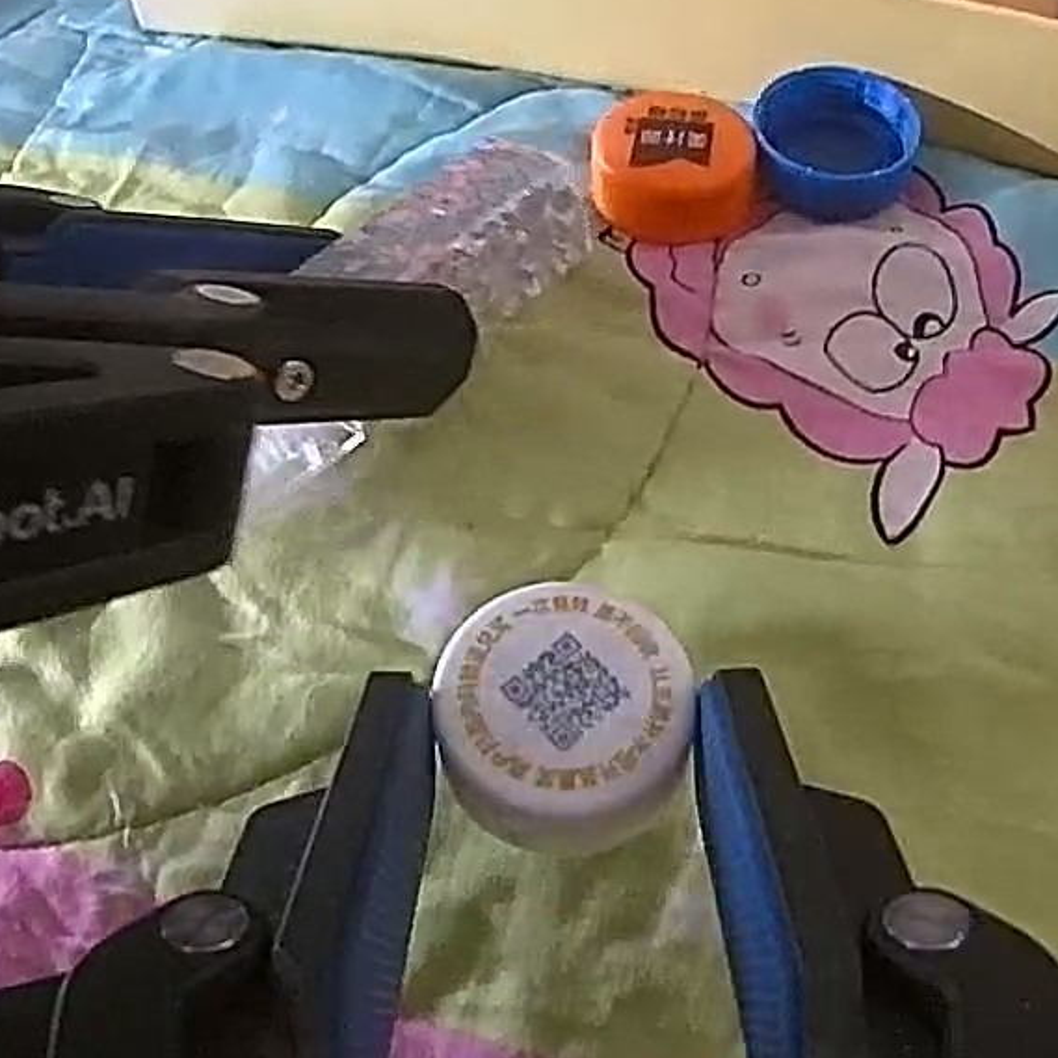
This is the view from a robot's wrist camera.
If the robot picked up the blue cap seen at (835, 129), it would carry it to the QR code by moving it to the left in the frame.
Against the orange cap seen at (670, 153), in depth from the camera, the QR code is closer.
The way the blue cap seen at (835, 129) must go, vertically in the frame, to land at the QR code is down.
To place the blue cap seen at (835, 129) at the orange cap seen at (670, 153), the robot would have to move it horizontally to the left in the image.
